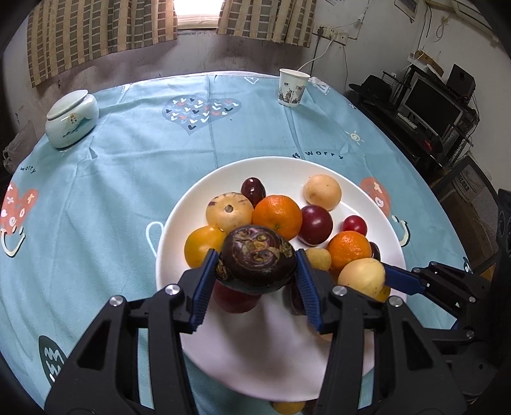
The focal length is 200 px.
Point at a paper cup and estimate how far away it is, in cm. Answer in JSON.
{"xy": [292, 87], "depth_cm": 37.9}
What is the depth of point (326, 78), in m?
0.992
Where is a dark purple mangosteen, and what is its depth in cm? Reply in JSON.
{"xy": [258, 258], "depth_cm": 10.4}
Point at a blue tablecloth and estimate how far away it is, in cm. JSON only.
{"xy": [127, 191], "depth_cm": 21.2}
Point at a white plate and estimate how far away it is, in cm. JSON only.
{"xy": [179, 223], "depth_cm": 16.9}
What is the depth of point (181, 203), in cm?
17.5
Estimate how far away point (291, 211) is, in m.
0.167
